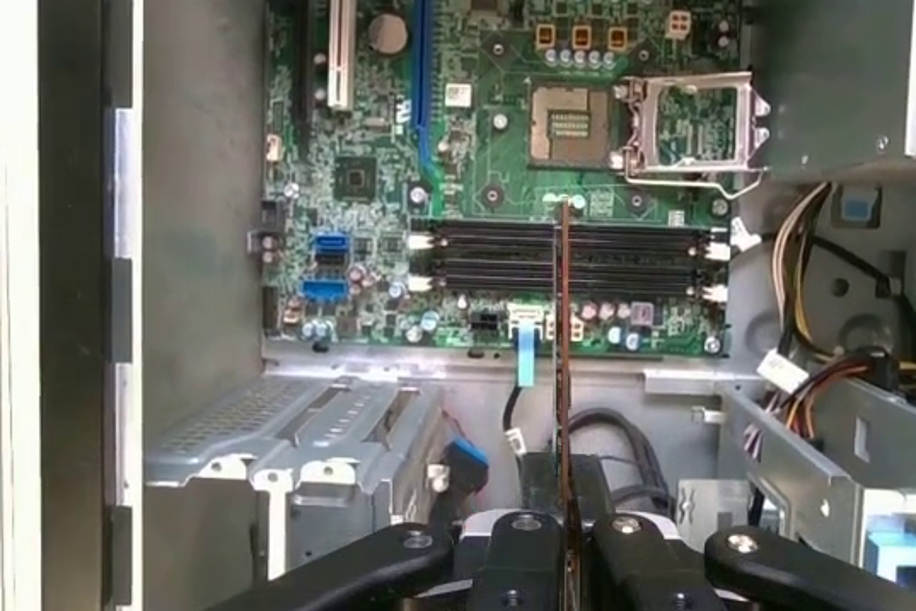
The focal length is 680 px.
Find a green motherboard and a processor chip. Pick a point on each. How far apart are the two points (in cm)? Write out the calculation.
Green motherboard: pixel (454, 41), depth ≈ 34.8 cm
Processor chip: pixel (568, 135), depth ≈ 34.9 cm
Gap across the image ≈ 7.6 cm
Depth gap = 34.9 - 34.8 = 0.1 cm
Distance = √(gap across the image² + depth gap²) = √(7.6² + 0.1²) = 7.6 cm
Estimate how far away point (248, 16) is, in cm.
33.0
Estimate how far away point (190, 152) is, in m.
0.282
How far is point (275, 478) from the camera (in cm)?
21.8
